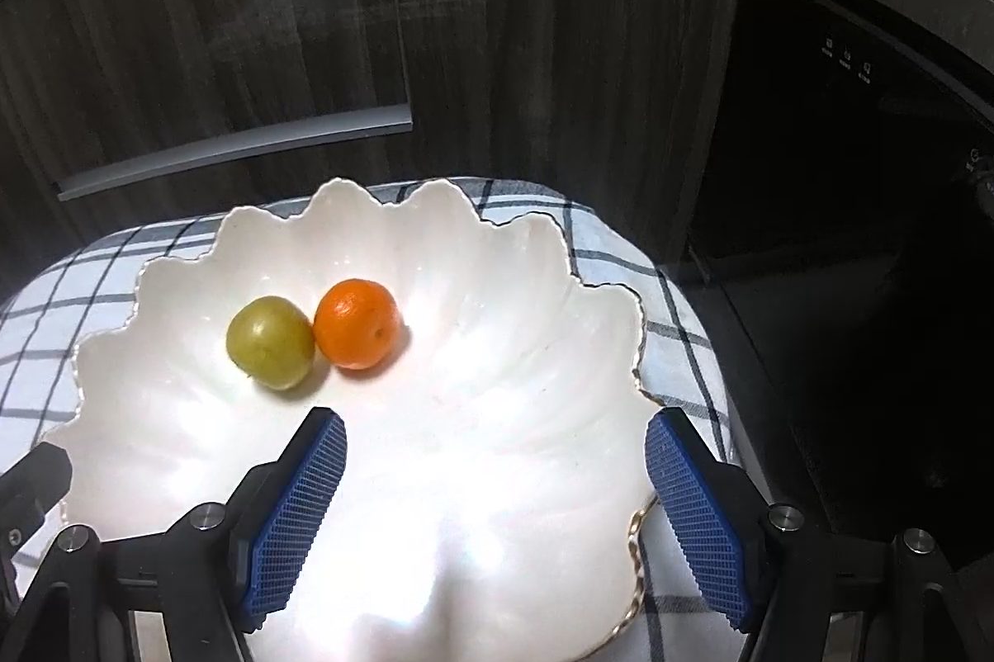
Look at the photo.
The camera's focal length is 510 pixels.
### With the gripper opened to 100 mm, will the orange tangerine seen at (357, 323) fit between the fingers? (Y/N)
Y

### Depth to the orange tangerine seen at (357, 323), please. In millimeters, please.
243 mm

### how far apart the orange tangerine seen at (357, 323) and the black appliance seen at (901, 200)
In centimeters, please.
41.7 cm

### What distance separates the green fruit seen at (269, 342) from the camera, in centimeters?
23.6 cm

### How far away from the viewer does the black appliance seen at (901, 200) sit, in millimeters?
317 mm

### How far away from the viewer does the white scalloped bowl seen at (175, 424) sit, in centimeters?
22.7 cm

